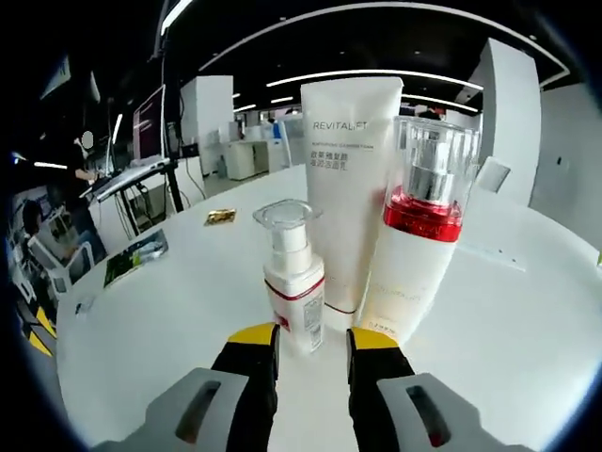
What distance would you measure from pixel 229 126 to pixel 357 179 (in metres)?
4.117

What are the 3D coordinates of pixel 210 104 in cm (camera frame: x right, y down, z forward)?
(-216.9, -275.6, 309.5)

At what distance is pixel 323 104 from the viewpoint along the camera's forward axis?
0.291 feet

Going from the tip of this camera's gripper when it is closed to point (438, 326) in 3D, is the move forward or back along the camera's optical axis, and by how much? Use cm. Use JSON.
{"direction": "forward", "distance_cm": 2.5}

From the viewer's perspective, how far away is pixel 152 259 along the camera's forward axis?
0.819 feet

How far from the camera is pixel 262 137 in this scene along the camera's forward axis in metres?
2.738

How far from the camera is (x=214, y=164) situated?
3.691m

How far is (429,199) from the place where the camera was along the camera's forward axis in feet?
0.237

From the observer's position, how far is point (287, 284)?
9.3 centimetres

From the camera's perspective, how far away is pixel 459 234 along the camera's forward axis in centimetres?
6.9

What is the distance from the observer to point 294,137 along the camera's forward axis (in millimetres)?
994

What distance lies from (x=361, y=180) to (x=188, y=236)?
1.095 feet

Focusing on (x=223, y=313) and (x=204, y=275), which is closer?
(x=223, y=313)

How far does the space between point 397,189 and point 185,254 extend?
302 millimetres

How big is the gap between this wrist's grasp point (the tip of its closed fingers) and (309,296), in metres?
0.040

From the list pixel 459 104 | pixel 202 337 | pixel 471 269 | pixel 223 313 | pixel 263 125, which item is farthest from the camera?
pixel 459 104

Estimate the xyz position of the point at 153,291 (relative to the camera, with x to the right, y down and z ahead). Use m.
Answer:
(-0.211, 0.073, 0.193)

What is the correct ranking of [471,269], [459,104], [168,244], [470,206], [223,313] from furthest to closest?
[459,104], [470,206], [168,244], [471,269], [223,313]

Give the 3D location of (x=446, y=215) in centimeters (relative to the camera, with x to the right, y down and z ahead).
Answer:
(5.5, -0.9, 6.9)

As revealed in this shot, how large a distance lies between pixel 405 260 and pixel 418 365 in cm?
11.4

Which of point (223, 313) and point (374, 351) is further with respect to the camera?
point (223, 313)

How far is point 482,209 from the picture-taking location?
0.405 metres

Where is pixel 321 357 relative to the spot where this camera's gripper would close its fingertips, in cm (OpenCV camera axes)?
(-0.5, 4.3, 1.3)

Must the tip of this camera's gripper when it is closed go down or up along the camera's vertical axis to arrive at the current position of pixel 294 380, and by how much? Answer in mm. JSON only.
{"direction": "down", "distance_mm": 55}

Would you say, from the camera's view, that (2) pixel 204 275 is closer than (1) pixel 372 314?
No

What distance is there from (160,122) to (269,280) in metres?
0.611

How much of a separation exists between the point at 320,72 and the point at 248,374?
525.5cm
